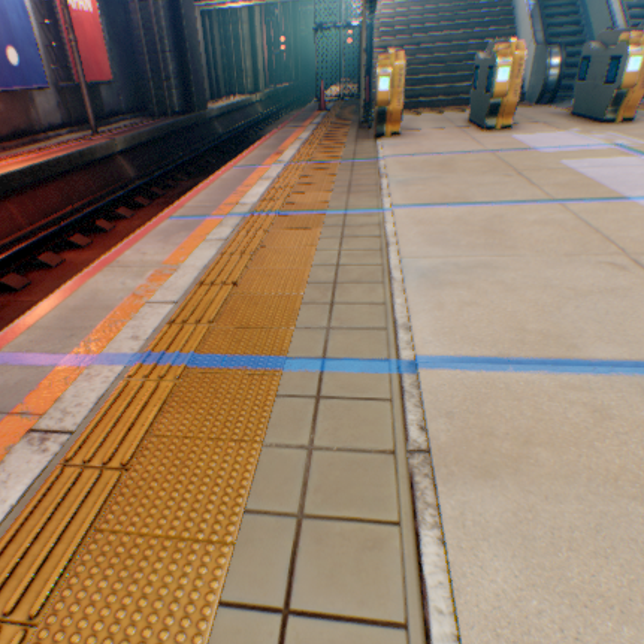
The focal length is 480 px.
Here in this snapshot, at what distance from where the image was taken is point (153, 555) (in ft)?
4.62

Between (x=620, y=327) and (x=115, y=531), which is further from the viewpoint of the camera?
(x=620, y=327)

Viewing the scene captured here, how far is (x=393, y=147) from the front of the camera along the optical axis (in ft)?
28.4

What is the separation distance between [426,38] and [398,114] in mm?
7610

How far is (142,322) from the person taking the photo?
2937 mm

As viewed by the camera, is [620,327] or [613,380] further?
[620,327]

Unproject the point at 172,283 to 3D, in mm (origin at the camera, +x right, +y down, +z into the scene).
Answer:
(-1128, -278, 3513)

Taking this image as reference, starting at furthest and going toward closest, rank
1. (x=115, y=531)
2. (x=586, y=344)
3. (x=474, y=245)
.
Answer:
(x=474, y=245) > (x=586, y=344) > (x=115, y=531)

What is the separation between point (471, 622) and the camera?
1.23 meters

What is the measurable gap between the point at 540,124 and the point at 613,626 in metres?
10.4

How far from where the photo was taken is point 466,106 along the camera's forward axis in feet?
46.5

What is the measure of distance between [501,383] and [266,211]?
364cm

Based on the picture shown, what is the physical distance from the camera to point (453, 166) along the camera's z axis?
22.4 feet

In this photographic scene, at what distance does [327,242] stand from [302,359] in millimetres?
1940

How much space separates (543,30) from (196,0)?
17.2 m

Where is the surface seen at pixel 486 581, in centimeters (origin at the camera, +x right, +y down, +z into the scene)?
(46, 74, 134)

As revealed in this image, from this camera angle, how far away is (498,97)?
30.4 ft

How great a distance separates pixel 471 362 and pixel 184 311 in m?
1.75

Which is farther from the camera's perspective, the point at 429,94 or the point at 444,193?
the point at 429,94

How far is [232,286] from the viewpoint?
11.1ft

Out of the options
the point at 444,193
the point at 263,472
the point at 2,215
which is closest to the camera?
the point at 263,472

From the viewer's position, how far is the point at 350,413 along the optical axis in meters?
2.08

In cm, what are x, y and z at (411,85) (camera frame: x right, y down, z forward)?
(243, -662, 1481)
